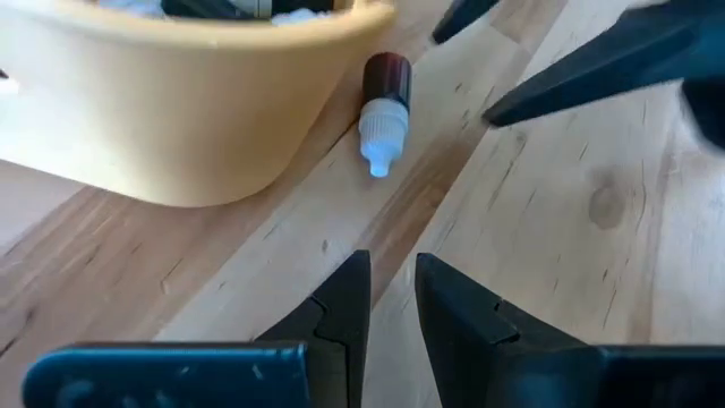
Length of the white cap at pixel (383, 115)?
2.7 cm.
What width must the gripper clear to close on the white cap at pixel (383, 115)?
1.4 cm.
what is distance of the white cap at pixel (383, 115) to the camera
12.6 cm.
